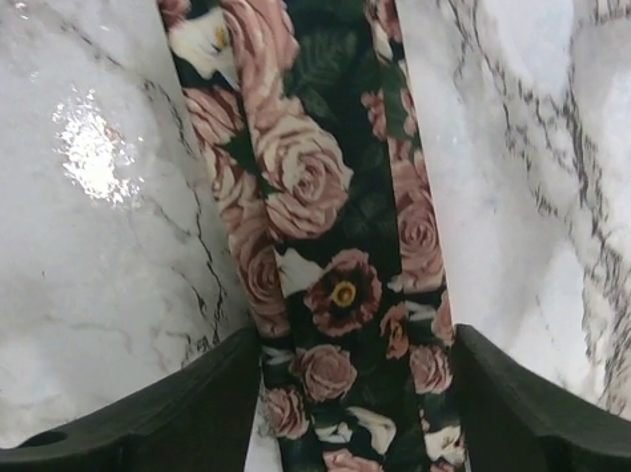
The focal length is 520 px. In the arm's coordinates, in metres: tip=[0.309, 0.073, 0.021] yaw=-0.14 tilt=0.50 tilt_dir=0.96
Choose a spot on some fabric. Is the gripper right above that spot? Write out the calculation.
Fabric: pixel (284, 33)
Where the gripper would land: (353, 337)
Gap right in the image ≈ -0.014 m
Gap up in the image ≈ 0.079 m
Image right, in the arm's axes = (cos(yaw), sin(yaw)) = (cos(-0.14), sin(-0.14)) = (0.990, -0.140)
Image up, in the arm's axes = (-sin(yaw), cos(yaw)) = (0.140, 0.990)
Move = gap right · image right + gap up · image up = -0.014 · (0.990, -0.140) + 0.079 · (0.140, 0.990) = (-0.003, 0.080) m
Target = tip + move = (0.309, 0.073) + (-0.003, 0.080) = (0.306, 0.153) m
Distance to move = √((-0.003)² + 0.080²) = 0.080 m
Lined up (within 0.02 m)? 0.080 ≥ 0.02, so no
